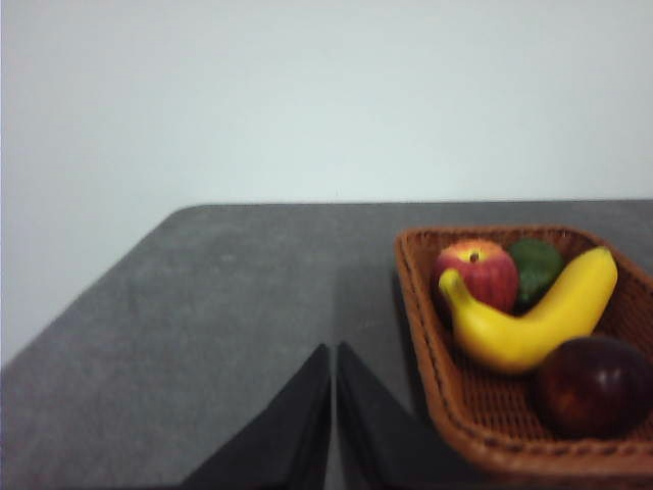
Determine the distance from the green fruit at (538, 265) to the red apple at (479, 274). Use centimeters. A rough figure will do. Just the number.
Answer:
8
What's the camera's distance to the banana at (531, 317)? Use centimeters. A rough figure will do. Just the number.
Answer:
34
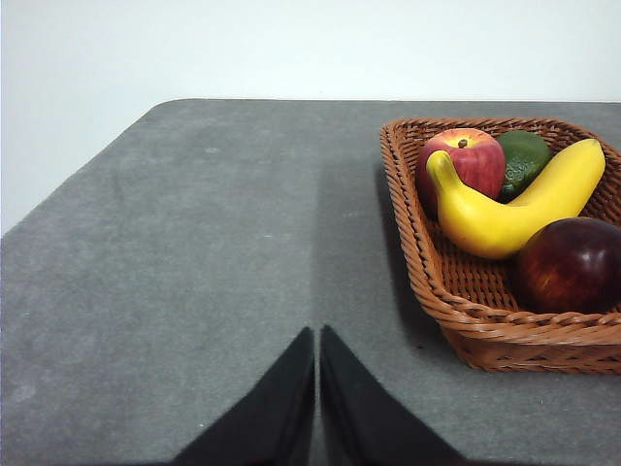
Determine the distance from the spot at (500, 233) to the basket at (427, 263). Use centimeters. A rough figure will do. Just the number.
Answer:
8
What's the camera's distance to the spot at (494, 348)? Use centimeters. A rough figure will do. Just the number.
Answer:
23
